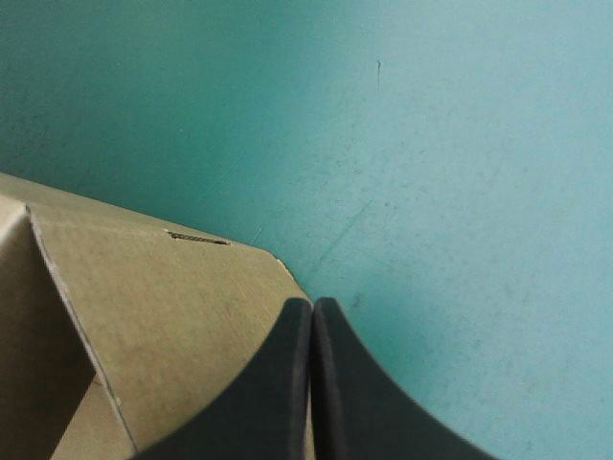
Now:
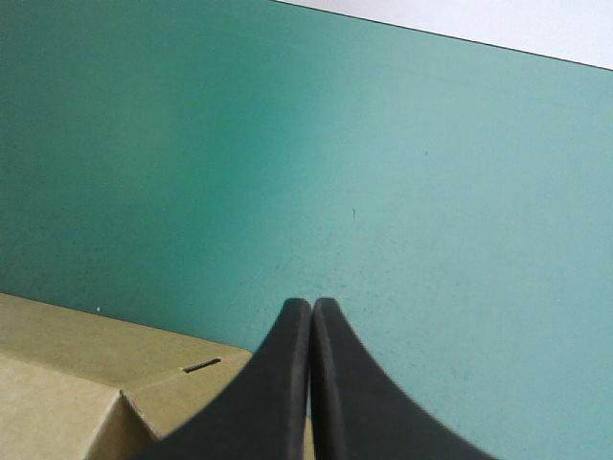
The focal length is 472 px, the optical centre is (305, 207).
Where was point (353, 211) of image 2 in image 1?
[378, 64]
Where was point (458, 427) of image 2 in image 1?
[508, 364]
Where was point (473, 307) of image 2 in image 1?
[545, 202]
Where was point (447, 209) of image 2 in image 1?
[519, 59]
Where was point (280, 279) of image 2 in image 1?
[271, 161]
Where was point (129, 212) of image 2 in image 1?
[73, 69]
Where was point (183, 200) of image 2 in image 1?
[142, 52]
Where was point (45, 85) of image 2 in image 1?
out of view
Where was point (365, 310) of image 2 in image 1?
[387, 205]
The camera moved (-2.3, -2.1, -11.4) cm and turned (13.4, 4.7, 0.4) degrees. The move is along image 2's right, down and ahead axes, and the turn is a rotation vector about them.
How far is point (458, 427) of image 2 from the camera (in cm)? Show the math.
In image 1: (508, 364)
Lens distortion: small
Without the rotation = (508, 364) rotated by (-13.4, -4.7, -0.4) degrees = (485, 490)
Disparity in y = 490 - 427 = 63 px
Pixels from centre = 490 - 207 = 283 px
Depth = (focal length * move down - pixels from centre * move ahead) / disparity = (472 * (-2.1) - 283 * (-11.4)) / 63 = (-991.2 - (-3226.2)) / 63 = 2235 / 63 = 35.5 cm
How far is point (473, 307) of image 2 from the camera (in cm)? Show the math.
In image 1: (545, 202)
Lens distortion: small
Without the rotation = (545, 202) rotated by (-13.4, -4.7, -0.4) degrees = (503, 311)
Disparity in x = 503 - 473 = 30 px
Pixels from centre = 503 - 305 = 198 px
Depth = (focal length * move right - pixels from centre * move ahead) / disparity = (472 * (-2.3) - 198 * (-11.4)) / 30 = (-1085.6 - (-2257.2)) / 30 = 1171.6 / 30 = 39.1 cm
